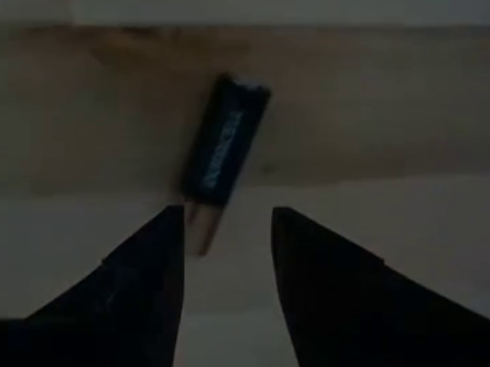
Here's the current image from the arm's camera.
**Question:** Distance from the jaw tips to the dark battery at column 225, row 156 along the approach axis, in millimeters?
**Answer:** roughly 13 mm

